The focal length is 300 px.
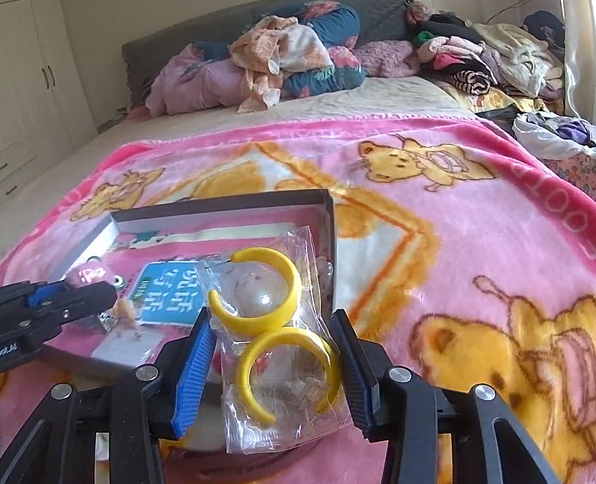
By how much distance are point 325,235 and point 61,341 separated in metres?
0.296

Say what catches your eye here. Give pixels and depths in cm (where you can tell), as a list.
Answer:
- dark hairband [251,467]: 13.2 cm
- clear plastic bag [281,419]

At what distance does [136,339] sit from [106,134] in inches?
66.72

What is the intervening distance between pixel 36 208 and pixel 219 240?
798mm

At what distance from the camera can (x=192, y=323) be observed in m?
0.230

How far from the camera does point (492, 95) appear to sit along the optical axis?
3.613 feet

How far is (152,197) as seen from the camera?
0.465 meters

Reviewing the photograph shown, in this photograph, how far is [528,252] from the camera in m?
0.239

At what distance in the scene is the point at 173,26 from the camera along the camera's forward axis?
5.456 ft

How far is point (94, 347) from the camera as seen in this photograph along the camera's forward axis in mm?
214

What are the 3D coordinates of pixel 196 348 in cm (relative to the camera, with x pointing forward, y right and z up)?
(8.7, -3.2, -3.4)

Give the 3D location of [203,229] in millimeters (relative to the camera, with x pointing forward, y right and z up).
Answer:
(347, -113, 15)

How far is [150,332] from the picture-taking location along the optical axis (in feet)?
0.709

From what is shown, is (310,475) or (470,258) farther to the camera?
(470,258)

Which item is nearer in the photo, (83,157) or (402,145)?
(402,145)

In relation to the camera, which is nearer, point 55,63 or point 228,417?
point 228,417

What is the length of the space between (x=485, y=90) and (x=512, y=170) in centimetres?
115.0

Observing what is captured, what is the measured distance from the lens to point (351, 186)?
1.304 feet
